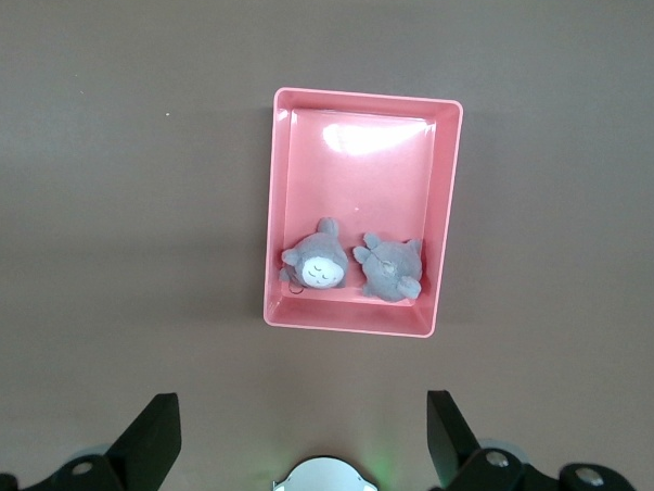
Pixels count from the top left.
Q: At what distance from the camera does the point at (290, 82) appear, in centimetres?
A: 62
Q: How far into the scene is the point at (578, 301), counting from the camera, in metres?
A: 0.67
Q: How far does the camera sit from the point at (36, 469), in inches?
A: 30
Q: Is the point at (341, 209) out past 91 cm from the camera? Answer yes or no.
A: no
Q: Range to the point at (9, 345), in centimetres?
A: 72
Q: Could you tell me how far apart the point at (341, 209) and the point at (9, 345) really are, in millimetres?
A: 619
